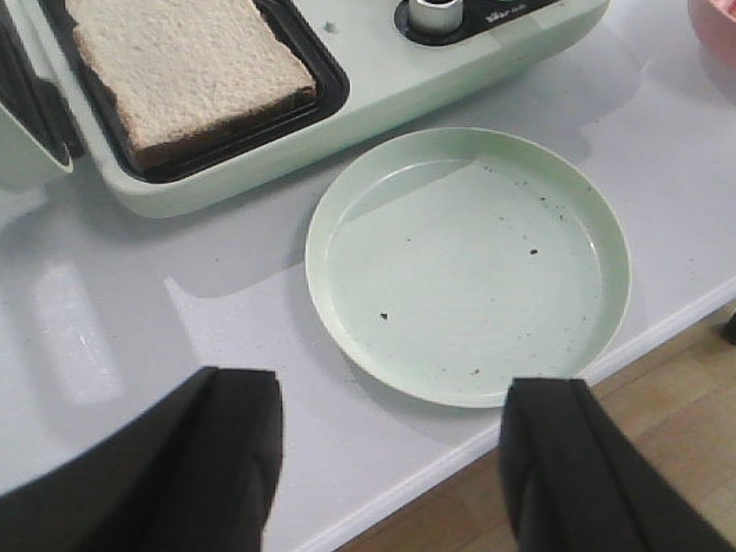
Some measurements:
1. checking depth order, the point at (566, 276) or the point at (199, 383) nearer the camera?
The point at (199, 383).
2. So how far away from us is the point at (115, 191) in this picture? Spell it out.
Thirty-seven centimetres.
3. How far do you reckon the point at (639, 89) is from the point at (199, 383)? Spell it out.
Forty-five centimetres.
4. Which would the camera see as farther away: the point at (47, 264) or the point at (675, 47)?
The point at (675, 47).
5. Can you tell me whether the point at (639, 89) or the point at (104, 22) is closer to the camera?
The point at (104, 22).
